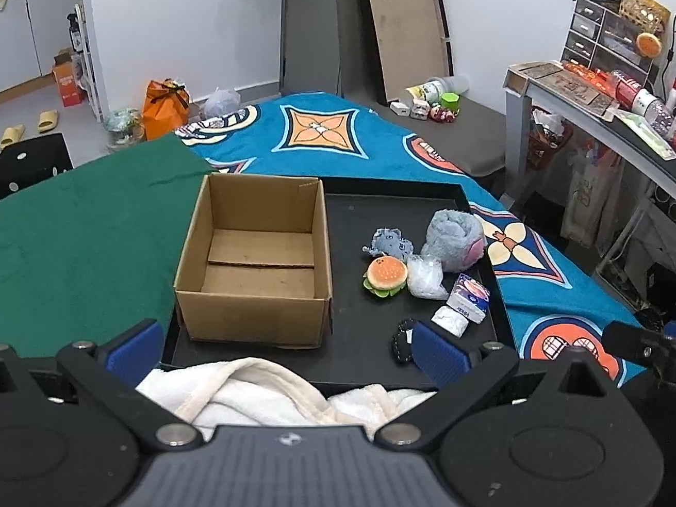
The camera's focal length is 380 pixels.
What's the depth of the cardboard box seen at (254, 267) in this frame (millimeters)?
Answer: 496
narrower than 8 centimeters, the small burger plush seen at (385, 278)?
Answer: yes
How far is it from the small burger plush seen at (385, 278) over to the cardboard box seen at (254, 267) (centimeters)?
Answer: 16.9
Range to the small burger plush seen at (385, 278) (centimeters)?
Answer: 46.2
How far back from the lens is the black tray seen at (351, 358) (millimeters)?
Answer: 413
